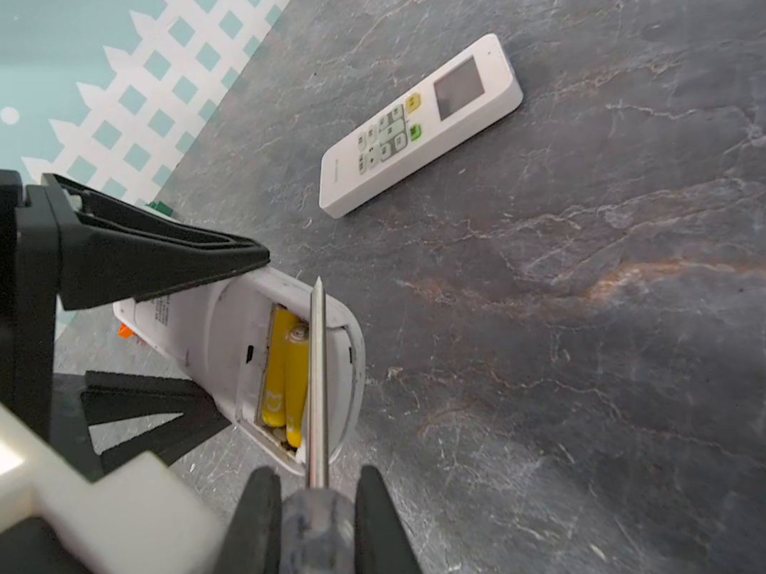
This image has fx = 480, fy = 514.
<question>How long is it, the remote?
A) 13.0 cm
B) 18.3 cm</question>
<answer>A</answer>
